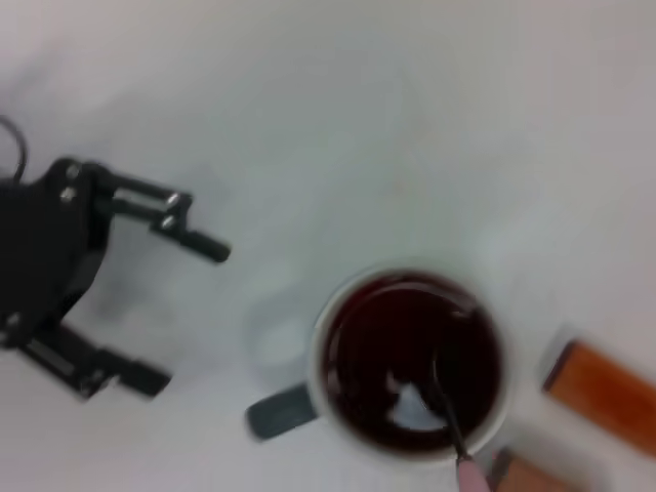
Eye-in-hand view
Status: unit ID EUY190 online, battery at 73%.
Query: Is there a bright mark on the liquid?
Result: Yes, there is a pale, shiny reflection on its dark surface.
Query: Find the distance between the liquid at x=379, y=343 and the point at x=571, y=110. [cm] Return JSON.
Result: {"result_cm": 17.1}
Query: In terms of depth, which comes first from the camera: the point at x=455, y=106 or the liquid at x=379, y=343? Return JSON.
Result: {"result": "liquid at x=379, y=343"}
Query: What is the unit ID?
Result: EUY190
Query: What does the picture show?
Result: A blurry view of a black two-fingered gripper beside a mug of dark liquid with a utensil in it, with orange-brown blocks nearby on a pale surface.
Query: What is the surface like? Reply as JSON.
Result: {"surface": "plain, pale grey-white"}
